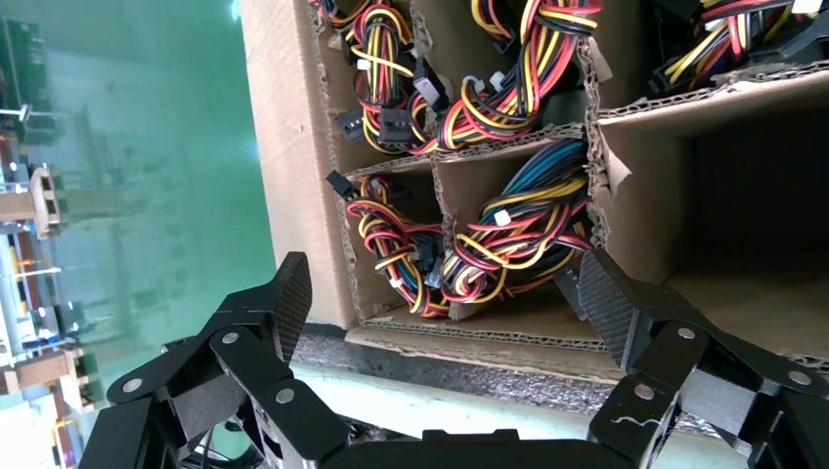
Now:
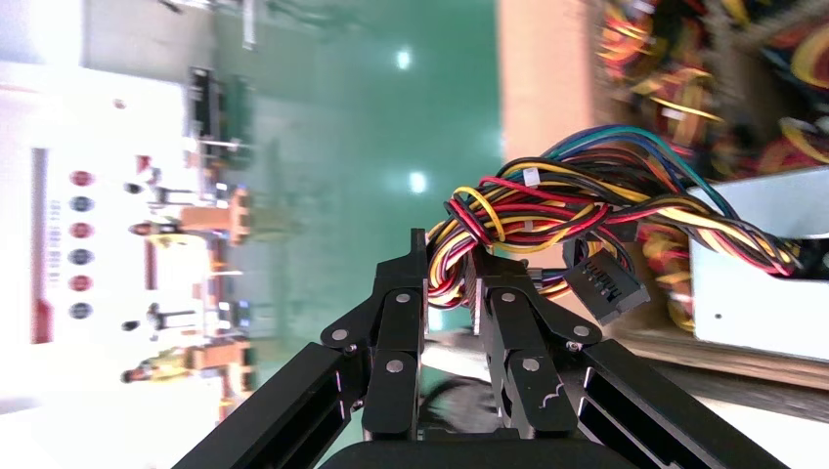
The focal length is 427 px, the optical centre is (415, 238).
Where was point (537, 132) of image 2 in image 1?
[279, 92]
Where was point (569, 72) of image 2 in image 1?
[292, 18]
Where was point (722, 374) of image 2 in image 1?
[450, 360]
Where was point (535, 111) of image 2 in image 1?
[274, 67]
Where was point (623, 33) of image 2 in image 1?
out of view
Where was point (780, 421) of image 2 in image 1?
[490, 407]
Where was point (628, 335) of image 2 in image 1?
[372, 324]
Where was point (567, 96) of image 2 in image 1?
[295, 47]
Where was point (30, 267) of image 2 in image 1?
out of view
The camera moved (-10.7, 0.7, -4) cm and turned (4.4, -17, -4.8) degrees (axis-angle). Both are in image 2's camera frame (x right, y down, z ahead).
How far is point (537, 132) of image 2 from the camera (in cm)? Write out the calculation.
Same point in image 1: (279, 92)
Lens distortion: small
Corrected for the turn = (279, 92) rotated by (-4.4, 17, 4.8) degrees = (422, 128)
Parallax in x = 422 − 537 = -115 px
Pixels from centre = 422 − 415 = 7 px
Depth = (focal length × move right − pixels from centre × move ahead) ÷ parallax = (427 × (-10.7) − 7 × (-4)) ÷ (-115) = (-4568.9 − (-28)) ÷ (-115) = -4540.9 ÷ (-115) = 39.5 cm
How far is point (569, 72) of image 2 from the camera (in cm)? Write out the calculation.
Same point in image 1: (292, 18)
Lens distortion: small
Corrected for the turn = (292, 18) rotated by (-4.4, 17, 4.8) degrees = (440, 61)
Parallax in x = 440 − 569 = -129 px
Pixels from centre = 440 − 415 = 25 px
Depth = (focal length × move right − pixels from centre × move ahead) ÷ parallax = (427 × (-10.7) − 25 × (-4)) ÷ (-129) = (-4568.9 − (-100)) ÷ (-129) = -4468.9 ÷ (-129) = 34.6 cm
